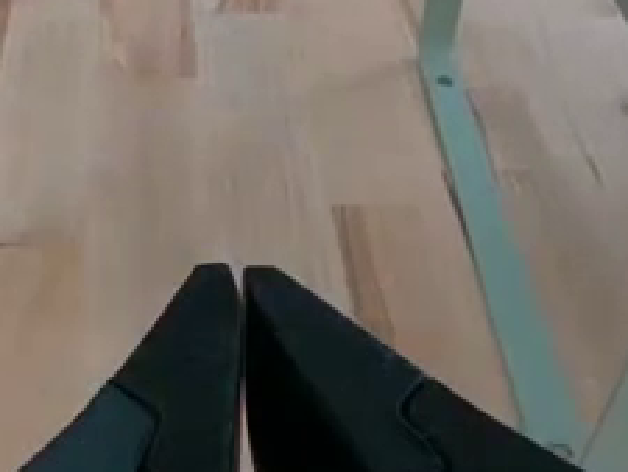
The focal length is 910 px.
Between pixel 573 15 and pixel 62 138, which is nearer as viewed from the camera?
pixel 62 138

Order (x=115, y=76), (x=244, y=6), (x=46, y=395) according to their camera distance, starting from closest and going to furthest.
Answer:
(x=46, y=395)
(x=115, y=76)
(x=244, y=6)

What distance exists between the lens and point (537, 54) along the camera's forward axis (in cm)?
40.6

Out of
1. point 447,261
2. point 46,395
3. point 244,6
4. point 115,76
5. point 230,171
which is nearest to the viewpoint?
point 46,395

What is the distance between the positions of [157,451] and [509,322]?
247 millimetres

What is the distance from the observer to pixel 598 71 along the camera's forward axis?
0.399 meters

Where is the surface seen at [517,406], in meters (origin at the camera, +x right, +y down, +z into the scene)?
(0.057, 0.048, 0.280)

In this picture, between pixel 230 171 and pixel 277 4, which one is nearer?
pixel 230 171

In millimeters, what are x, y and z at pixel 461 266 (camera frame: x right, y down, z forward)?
(48, 10, 318)

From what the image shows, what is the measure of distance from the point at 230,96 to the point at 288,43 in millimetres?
46

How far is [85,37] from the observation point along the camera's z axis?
0.400 m

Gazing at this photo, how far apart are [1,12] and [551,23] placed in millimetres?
254

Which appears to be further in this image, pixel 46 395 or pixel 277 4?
pixel 277 4

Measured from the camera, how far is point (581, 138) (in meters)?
0.368

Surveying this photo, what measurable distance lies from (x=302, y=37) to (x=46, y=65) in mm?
115

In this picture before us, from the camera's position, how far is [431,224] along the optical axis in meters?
0.331

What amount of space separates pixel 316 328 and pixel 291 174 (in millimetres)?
257

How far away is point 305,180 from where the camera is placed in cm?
34.2

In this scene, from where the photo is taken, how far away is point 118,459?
0.207 ft

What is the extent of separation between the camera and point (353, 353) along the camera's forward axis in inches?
3.28

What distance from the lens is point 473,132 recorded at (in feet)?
1.197

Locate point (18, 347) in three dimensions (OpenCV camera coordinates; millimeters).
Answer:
(-93, 35, 281)
